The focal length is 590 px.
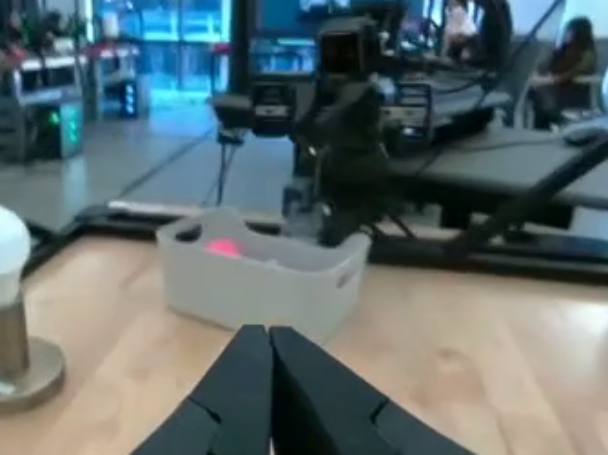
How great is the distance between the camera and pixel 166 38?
17.105ft

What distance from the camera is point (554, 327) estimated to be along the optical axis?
65.9cm

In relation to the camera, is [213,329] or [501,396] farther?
[213,329]

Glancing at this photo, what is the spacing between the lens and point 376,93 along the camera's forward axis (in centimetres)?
58.2

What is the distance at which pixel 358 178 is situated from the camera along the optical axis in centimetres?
75.7

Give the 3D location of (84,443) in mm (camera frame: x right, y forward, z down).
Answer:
(-158, 401, 156)

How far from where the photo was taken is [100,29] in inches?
199.63

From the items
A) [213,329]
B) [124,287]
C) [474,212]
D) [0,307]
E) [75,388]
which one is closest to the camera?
[0,307]

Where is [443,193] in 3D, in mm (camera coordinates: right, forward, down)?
(229, 1037, -57)

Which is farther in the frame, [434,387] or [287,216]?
[287,216]

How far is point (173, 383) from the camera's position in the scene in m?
0.486

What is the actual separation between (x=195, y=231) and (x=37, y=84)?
15.716 ft

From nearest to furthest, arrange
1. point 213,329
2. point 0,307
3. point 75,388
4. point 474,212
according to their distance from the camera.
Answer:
point 0,307 → point 75,388 → point 213,329 → point 474,212

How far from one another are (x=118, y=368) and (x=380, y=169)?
0.413 metres

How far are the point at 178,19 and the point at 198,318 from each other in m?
5.086

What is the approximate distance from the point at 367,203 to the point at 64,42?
4828 millimetres

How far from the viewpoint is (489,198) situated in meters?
1.001

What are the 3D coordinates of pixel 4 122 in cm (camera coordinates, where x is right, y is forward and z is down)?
(-247.0, 455.8, -87.9)

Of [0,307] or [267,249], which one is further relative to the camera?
[267,249]

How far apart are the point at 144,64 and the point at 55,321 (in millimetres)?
5107

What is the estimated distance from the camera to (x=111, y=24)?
16.643 feet

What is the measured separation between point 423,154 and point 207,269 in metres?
0.681

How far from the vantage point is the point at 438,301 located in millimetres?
700
